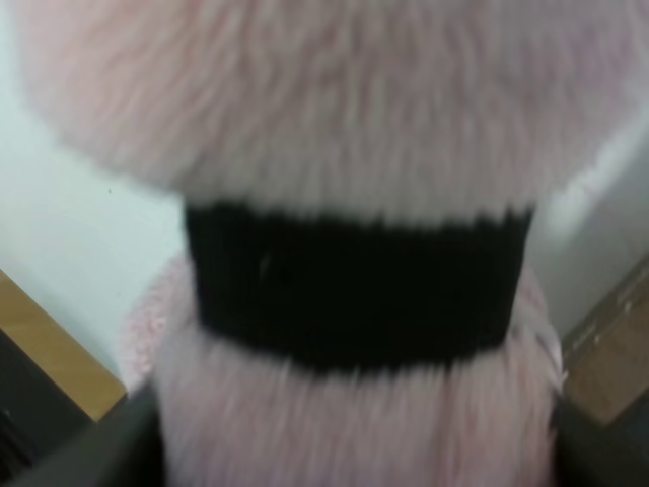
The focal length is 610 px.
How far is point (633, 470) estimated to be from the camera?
0.325ft

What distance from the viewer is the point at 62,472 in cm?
9.6
